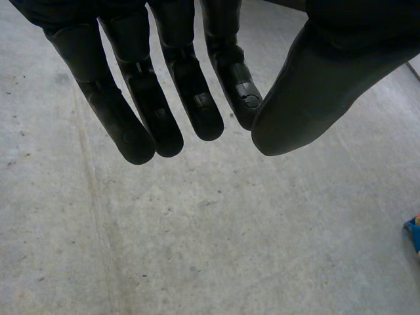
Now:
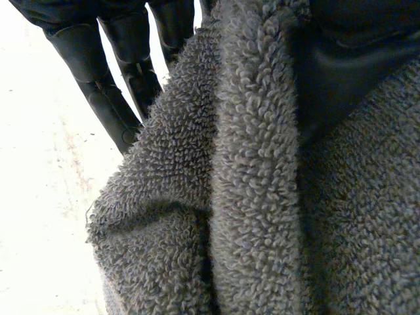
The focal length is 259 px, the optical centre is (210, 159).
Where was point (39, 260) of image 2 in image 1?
out of view
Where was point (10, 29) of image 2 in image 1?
[78, 186]
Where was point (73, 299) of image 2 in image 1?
out of view
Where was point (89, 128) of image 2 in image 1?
[141, 269]
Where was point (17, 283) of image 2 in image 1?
out of view
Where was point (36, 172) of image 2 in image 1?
out of view
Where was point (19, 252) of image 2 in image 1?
out of view
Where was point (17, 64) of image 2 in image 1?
[80, 216]
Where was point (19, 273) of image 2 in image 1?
out of view
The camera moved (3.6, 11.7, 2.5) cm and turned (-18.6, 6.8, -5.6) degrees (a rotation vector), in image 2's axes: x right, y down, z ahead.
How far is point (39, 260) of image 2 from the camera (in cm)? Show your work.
Match in image 1: out of view, so can't triangulate
Depth by eye ~ 54.6 cm
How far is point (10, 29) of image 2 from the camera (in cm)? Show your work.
Match in image 1: (78, 186)
Lens distortion: small
Corrected for the turn = (78, 186) rotated by (18.6, -6.8, 5.6) degrees = (34, 84)
Parallax in y = 84 - 29 = 55 px
Pixels from centre = 84 - 159 = -75 px
Depth = (focal length * move down - pixels from centre * move ahead) / parallax = (259 * 11.7 - (-75) * 2.5) / 55 = (3030.3 - (-187.5)) / 55 = 3217.8 / 55 = 58.5 cm
